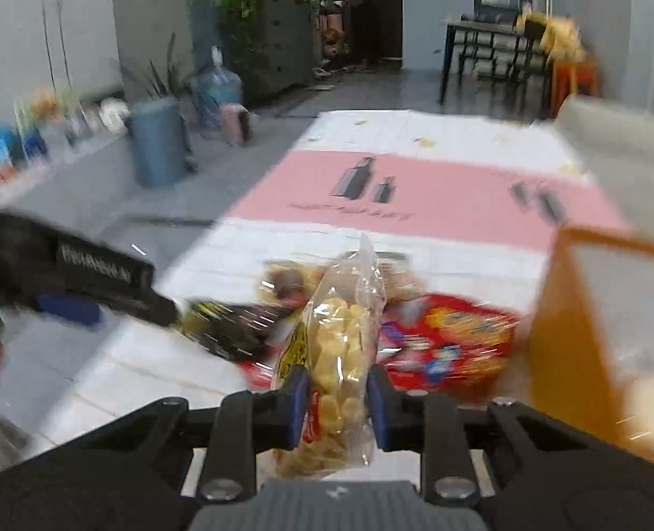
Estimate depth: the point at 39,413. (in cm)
69.3 centimeters.
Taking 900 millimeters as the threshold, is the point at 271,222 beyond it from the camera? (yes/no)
No.
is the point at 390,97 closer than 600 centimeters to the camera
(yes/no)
Yes.
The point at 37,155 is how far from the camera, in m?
1.376 meters.
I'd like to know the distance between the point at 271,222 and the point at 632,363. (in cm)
43.3 centimeters.
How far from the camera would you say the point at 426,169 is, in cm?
63.2 centimeters.
